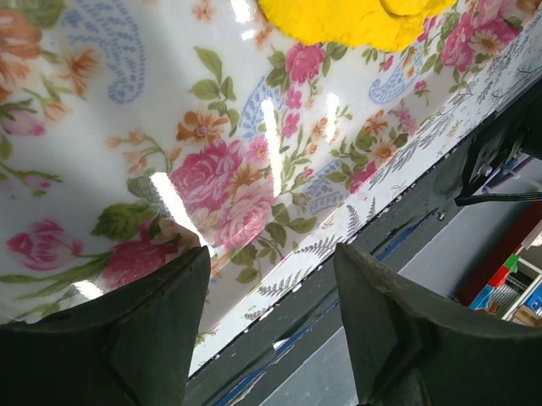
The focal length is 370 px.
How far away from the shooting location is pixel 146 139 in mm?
107

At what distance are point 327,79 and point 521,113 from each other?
260 millimetres

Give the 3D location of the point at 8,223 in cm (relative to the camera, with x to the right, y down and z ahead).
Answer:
(-6.9, 0.5, 9.5)

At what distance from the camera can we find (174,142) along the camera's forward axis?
0.373 ft

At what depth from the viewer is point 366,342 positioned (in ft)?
0.333

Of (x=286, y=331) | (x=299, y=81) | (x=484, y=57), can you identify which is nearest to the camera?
(x=299, y=81)

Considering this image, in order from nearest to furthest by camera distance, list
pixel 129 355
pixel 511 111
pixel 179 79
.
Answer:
pixel 129 355 → pixel 179 79 → pixel 511 111

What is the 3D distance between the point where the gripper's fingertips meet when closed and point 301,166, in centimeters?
4.2

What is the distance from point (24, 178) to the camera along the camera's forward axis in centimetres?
9.1

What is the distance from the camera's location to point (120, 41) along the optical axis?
88 millimetres

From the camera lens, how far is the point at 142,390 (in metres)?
0.086

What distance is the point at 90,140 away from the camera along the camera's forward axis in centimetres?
9.7

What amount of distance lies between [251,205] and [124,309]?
0.271 feet

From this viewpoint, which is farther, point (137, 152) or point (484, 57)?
point (484, 57)

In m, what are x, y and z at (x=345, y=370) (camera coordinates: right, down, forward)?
(0.091, 0.203, 0.437)

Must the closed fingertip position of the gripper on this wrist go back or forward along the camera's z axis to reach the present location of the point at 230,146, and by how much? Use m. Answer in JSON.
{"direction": "back", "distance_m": 0.020}

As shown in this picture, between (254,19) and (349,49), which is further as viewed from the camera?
(349,49)

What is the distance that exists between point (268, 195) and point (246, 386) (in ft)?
0.566

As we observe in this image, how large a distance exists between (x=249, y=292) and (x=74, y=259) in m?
0.091

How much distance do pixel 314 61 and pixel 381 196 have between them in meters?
0.135

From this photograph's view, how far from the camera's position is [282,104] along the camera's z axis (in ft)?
0.441

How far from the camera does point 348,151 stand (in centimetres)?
18.1

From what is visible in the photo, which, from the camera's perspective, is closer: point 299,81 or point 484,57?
point 299,81

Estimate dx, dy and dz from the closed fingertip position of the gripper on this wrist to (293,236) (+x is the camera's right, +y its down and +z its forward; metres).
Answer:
(0.012, -0.004, 0.026)

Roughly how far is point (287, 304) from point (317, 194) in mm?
96

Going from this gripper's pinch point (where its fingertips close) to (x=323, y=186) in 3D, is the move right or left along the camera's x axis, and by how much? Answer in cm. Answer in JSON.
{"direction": "right", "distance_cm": 2.7}

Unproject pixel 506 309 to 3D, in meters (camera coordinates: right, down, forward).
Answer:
(2.045, 0.932, 3.117)
